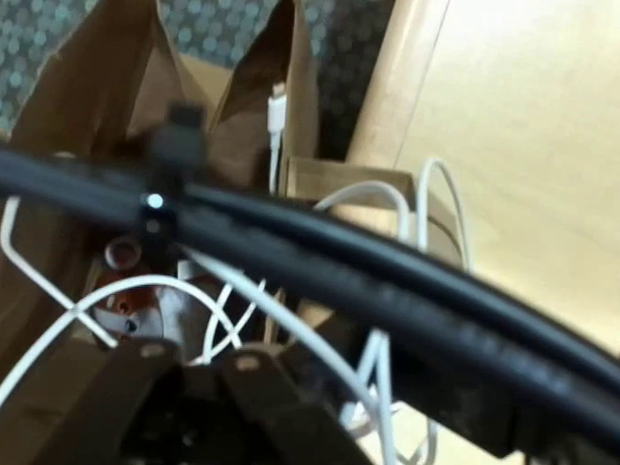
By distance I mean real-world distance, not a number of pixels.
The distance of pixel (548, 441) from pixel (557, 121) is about 30.3 cm.
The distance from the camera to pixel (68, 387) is 54.5 cm.
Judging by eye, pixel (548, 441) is 9.9 cm from the camera.
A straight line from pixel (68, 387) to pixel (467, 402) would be 49.8 cm long.
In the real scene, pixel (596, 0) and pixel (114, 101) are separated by 27.2 cm, point to point.
